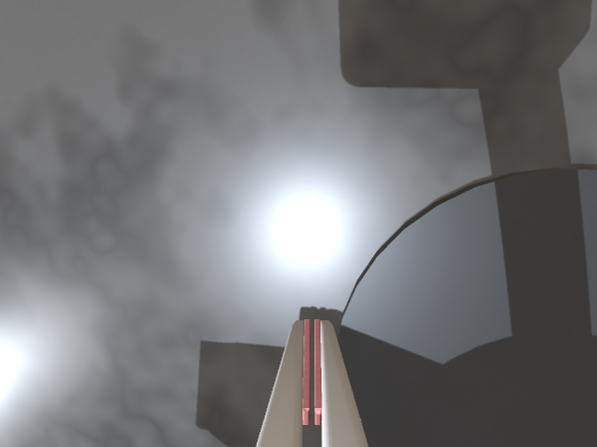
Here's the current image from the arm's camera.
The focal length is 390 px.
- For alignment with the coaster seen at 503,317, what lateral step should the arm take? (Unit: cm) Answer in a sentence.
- Laterally, the coaster seen at 503,317 lies away from the gripper tips by 4.0 cm right.
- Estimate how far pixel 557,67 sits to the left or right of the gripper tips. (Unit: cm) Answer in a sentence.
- The left/right displacement of pixel 557,67 relative to the tool tip is 4.8 cm right.
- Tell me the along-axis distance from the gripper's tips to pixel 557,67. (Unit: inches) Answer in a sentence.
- For the fingertips to be even with pixel 557,67, the arm must advance 0.7 in.
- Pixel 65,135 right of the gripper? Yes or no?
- no
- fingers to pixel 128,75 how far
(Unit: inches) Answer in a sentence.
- Pixel 128,75 lies roughly 2.7 in from the fingertips.
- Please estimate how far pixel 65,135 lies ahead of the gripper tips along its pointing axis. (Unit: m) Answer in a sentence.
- Along the gripper's pointing direction, pixel 65,135 lies ahead of the fingertips by 0.026 m.
